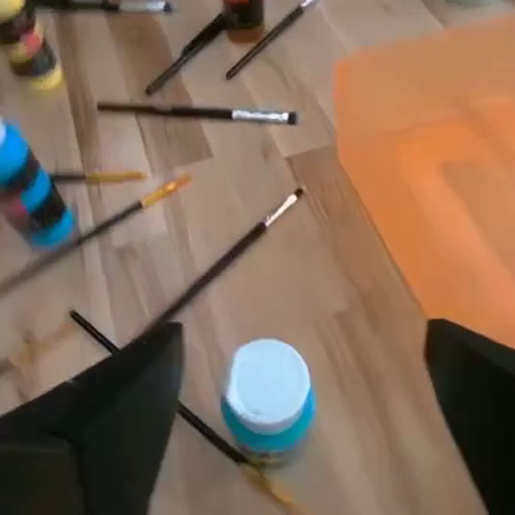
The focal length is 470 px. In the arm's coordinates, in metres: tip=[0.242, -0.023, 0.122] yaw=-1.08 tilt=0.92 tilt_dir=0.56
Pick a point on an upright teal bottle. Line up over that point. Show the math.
Upright teal bottle: at (269, 396)
Where the gripper would land: (316, 383)
Gap right in the image ≈ -0.014 m
Gap up in the image ≈ -0.004 m
Image right, in the arm's axes = (cos(yaw), sin(yaw)) = (cos(-1.08), sin(-1.08)) = (0.471, -0.882)
Image up, in the arm's axes = (-sin(yaw), cos(yaw)) = (0.882, 0.471)
Move = gap right × image right + gap up × image up = -0.014 × (0.471, -0.882) + (-0.004) × (0.882, 0.471) = (-0.010, 0.010) m
New position = tip + move = (0.242, -0.023) + (-0.010, 0.010) = (0.232, -0.013) m
Distance to move = √((-0.010)² + 0.010²) = 0.014 m
Lined up before the move (within 0.02 m)? 0.014 < 0.02, so yes
